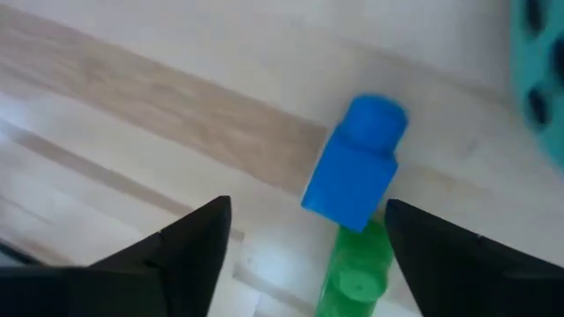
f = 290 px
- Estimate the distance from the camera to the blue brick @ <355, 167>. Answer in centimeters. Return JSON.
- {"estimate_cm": 12.6}
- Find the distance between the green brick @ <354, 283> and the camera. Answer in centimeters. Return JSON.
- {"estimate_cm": 14.1}
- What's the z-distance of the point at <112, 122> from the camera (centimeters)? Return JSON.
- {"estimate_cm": 19.8}
